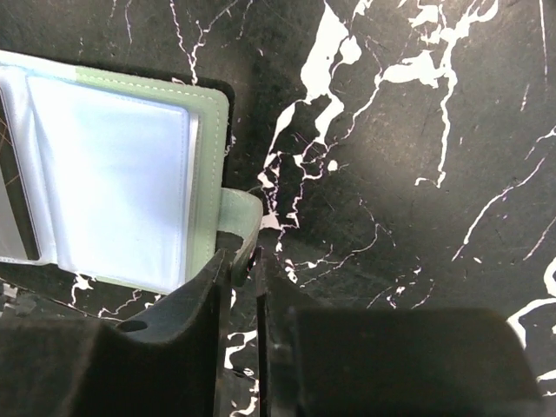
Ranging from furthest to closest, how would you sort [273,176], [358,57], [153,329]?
[273,176] > [358,57] > [153,329]

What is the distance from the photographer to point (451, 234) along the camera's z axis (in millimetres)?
165

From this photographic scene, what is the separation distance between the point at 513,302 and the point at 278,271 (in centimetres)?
13.2

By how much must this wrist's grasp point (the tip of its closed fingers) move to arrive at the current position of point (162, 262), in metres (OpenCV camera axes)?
(-0.040, 0.006, 0.024)

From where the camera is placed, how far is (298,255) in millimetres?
178

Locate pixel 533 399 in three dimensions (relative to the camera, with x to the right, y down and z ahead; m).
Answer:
(0.020, 0.015, 0.030)

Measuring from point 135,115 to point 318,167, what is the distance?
7.3 cm

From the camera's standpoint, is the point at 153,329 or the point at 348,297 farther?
the point at 348,297

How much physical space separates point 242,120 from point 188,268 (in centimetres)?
7.3

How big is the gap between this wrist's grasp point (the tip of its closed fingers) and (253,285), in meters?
0.05

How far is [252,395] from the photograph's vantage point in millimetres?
240

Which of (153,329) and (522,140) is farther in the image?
(522,140)

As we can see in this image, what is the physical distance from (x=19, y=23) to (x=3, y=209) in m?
0.08

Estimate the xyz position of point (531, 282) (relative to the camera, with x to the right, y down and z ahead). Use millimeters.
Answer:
(115, 34, 174)

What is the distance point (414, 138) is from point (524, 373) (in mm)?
125

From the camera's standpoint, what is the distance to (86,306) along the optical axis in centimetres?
21.1

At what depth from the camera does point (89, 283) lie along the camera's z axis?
20.1 centimetres

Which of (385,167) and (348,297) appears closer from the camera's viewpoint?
(385,167)

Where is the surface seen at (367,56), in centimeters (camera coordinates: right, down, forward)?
(3.1, -5.2, 13.2)

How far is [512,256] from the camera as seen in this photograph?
168 millimetres

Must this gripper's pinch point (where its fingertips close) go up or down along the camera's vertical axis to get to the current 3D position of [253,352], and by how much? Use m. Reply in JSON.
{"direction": "down", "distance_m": 0.064}

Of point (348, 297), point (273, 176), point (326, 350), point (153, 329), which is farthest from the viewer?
point (348, 297)

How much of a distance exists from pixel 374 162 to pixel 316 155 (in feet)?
0.08

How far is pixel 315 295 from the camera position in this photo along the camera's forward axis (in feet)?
0.62

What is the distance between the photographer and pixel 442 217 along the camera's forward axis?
0.528 feet

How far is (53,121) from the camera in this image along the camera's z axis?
0.14m

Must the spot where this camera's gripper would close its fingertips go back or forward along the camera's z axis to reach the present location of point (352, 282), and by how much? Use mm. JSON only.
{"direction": "forward", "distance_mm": 35}
